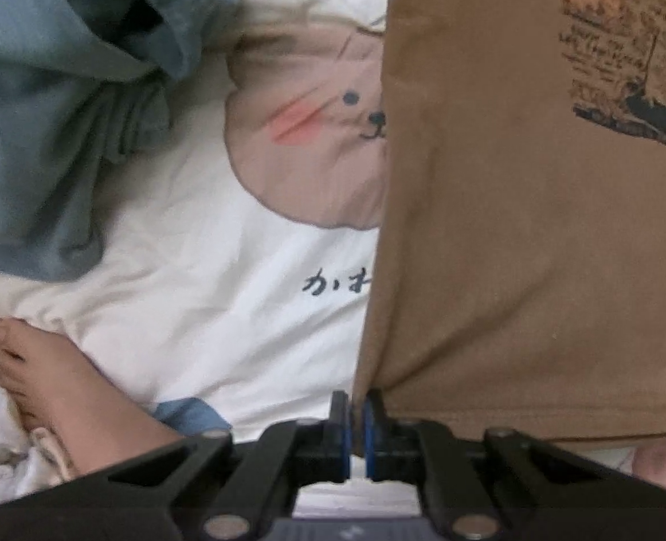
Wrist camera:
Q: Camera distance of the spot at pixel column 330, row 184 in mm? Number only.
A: 282
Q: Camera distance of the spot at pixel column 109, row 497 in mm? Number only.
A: 59
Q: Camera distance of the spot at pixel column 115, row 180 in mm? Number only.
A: 275
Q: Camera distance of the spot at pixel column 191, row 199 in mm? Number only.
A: 280
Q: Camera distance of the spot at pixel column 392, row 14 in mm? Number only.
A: 278
